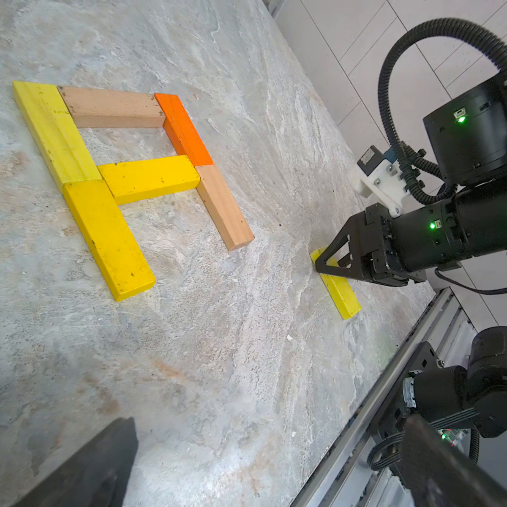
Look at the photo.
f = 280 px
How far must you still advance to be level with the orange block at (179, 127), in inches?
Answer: roughly 11 inches
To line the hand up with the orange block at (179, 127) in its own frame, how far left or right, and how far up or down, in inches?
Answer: 4 inches to the left / 3 inches up
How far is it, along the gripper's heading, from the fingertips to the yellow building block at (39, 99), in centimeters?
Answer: roughly 19 centimeters
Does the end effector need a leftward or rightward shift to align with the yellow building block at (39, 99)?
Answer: left
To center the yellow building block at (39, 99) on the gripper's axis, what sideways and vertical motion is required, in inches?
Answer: 7 inches to the left / 4 inches up
